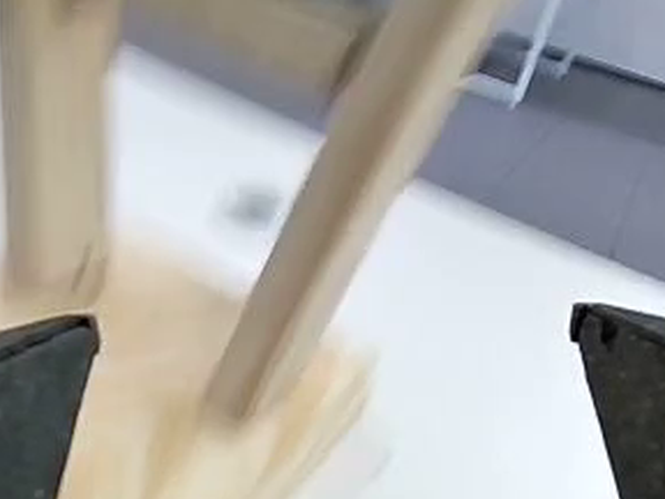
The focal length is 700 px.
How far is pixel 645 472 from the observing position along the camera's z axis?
0.08 metres

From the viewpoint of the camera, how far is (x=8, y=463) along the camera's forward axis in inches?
3.12

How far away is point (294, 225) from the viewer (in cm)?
18.8

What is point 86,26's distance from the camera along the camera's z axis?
0.21 meters

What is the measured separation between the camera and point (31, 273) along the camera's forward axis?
25.4cm

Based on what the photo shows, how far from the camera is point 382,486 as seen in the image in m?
0.24

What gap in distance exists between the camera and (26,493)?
8.3cm

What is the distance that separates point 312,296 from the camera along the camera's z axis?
200 mm

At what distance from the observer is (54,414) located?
0.09 m
